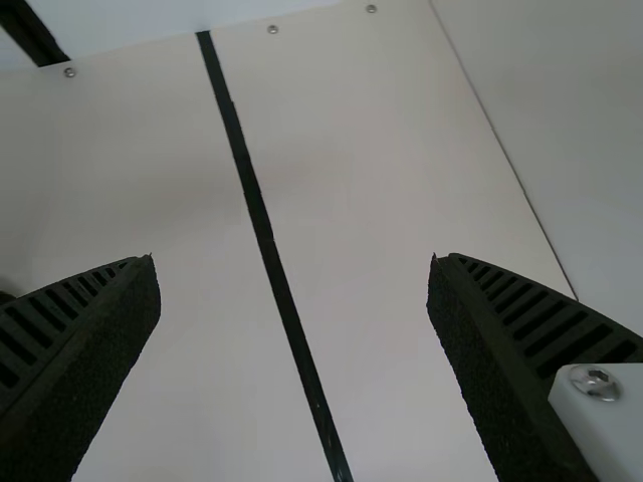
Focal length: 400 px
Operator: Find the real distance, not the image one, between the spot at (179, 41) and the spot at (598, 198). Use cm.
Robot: My estimate is 51.8 centimetres.
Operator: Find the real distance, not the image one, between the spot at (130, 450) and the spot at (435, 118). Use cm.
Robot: My estimate is 49.4 centimetres.
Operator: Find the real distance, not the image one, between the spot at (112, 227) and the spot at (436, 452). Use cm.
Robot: My estimate is 41.1 centimetres.
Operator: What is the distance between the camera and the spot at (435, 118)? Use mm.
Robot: 495 millimetres.
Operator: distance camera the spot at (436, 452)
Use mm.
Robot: 387 millimetres from the camera.
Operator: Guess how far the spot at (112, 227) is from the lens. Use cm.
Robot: Maybe 42.9 centimetres.
